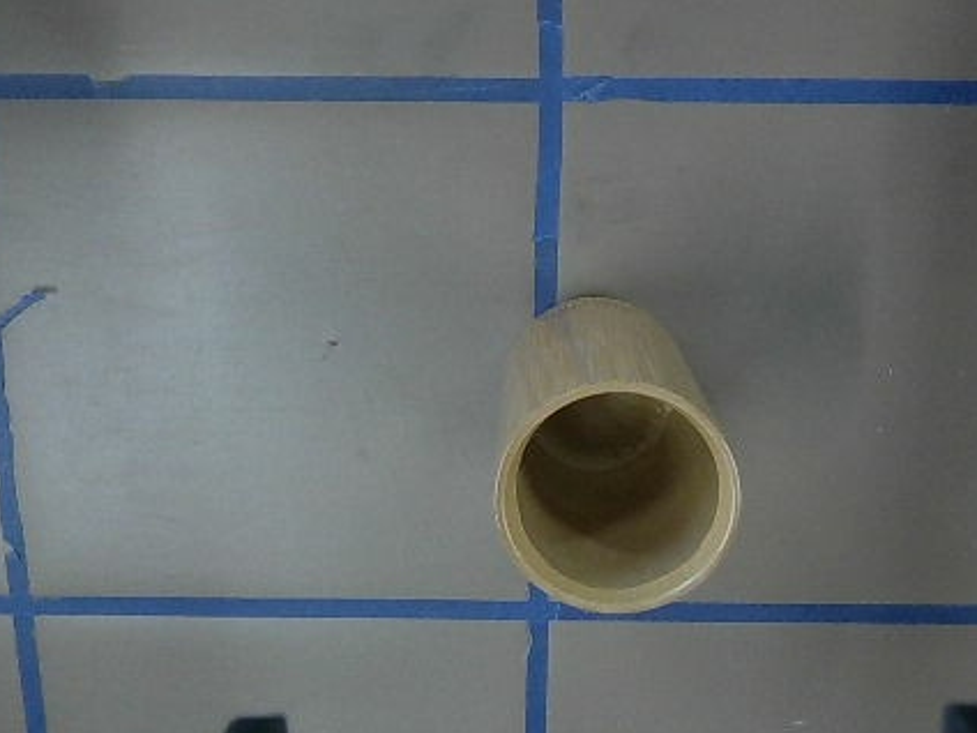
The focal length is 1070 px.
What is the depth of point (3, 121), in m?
0.447
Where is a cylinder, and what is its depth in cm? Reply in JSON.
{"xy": [614, 482], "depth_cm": 45.7}
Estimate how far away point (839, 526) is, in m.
0.494
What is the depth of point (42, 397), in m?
0.479
